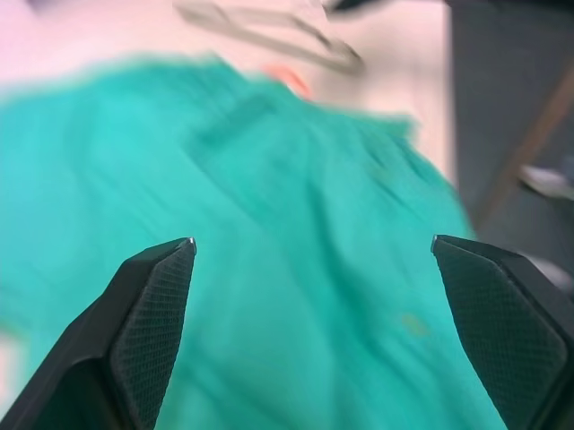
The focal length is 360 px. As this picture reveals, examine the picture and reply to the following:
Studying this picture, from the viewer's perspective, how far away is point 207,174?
0.858 feet

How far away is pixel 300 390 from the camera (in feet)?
0.540

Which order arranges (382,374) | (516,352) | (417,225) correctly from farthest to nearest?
(417,225), (382,374), (516,352)

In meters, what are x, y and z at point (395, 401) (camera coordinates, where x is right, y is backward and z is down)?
(0.050, -0.162, 0.086)

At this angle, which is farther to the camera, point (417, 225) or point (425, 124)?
point (425, 124)

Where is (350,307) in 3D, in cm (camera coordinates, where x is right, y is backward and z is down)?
(3.5, -19.5, 5.0)

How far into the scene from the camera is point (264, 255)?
219mm

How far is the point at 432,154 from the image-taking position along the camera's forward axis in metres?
0.300

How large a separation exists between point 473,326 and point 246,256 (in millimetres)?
151

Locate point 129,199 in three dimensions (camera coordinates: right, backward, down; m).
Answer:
(-0.107, -0.240, -0.012)

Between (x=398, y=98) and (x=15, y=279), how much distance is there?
13.76 inches

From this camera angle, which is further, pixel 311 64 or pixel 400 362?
pixel 311 64

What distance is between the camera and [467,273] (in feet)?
0.282

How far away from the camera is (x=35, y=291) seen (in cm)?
19.7

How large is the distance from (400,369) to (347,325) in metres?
0.033

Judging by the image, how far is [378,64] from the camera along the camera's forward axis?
0.405 metres

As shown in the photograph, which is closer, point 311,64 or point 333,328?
point 333,328

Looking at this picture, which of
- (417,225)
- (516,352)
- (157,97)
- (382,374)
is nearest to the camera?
(516,352)

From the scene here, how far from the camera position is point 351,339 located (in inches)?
7.25

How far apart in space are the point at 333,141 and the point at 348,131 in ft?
0.063

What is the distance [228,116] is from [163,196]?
100 mm

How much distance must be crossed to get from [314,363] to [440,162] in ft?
0.666

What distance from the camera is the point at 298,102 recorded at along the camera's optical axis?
12.64 inches
